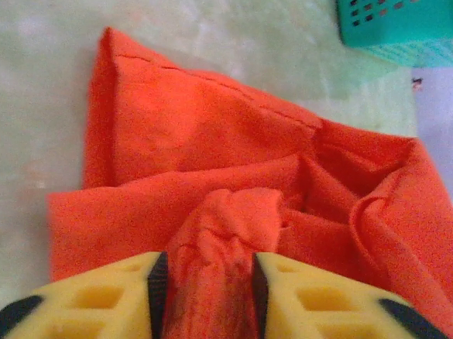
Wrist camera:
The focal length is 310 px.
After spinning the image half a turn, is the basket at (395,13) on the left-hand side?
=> Yes.
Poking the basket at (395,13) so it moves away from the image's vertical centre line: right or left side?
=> Left.
